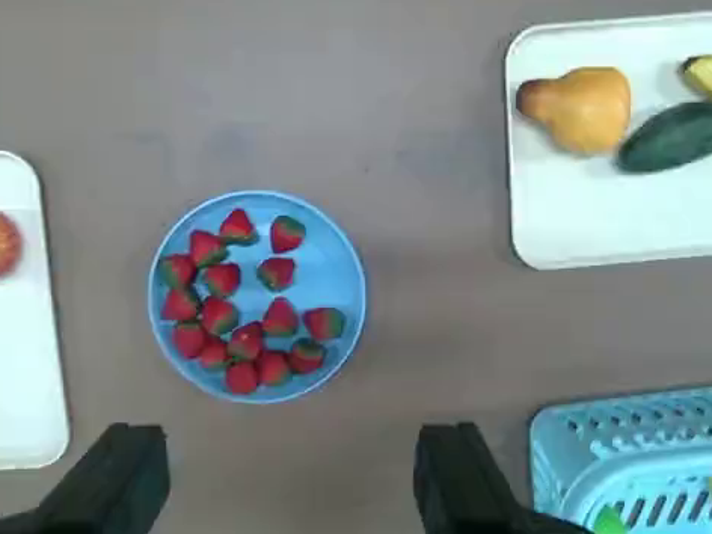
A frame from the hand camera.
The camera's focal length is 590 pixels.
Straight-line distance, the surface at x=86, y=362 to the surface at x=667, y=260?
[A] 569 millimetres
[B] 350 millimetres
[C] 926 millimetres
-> A
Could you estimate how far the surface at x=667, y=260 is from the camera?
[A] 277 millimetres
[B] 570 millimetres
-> B
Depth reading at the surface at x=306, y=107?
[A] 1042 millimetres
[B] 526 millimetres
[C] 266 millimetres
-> B
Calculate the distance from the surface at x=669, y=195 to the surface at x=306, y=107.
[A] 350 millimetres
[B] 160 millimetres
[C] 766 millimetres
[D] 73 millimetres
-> A
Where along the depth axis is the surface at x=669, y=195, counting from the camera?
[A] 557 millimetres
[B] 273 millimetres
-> A
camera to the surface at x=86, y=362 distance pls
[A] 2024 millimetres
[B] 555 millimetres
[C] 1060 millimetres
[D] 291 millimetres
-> B
